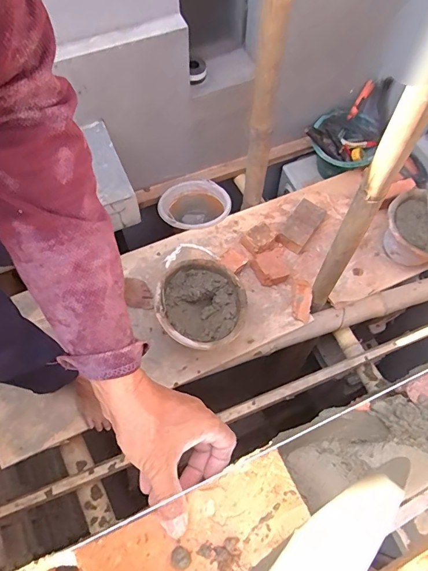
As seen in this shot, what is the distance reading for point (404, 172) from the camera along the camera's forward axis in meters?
1.538

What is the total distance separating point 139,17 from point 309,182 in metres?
0.908

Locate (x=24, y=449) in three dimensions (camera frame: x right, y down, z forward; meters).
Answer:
(-0.483, 0.417, 1.028)

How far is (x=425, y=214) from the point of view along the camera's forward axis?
4.332ft

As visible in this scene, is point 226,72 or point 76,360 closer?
point 76,360

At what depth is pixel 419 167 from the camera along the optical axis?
150.6cm

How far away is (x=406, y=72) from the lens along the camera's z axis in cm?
124.4

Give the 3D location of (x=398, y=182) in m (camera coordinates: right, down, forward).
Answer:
(0.664, -0.369, 1.455)

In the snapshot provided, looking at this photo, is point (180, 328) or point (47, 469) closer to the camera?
point (180, 328)

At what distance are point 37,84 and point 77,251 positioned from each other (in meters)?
0.113

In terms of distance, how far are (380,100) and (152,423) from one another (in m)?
1.516

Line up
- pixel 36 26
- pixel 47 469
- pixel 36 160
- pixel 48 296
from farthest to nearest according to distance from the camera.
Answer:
pixel 47 469 → pixel 48 296 → pixel 36 160 → pixel 36 26

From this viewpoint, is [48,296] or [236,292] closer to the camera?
[48,296]

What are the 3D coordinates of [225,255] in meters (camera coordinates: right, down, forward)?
(0.037, -0.097, 1.314)

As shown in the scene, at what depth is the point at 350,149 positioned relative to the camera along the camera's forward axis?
5.308 feet

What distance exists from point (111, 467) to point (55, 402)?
9.05 inches

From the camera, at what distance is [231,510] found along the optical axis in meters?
0.343

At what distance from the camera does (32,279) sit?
12.55 inches

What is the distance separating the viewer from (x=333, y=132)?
1.545m

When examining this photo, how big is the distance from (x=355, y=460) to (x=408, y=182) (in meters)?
1.316

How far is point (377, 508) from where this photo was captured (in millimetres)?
259

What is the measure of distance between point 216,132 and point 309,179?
1.435 ft

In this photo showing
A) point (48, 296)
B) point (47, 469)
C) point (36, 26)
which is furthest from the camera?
point (47, 469)
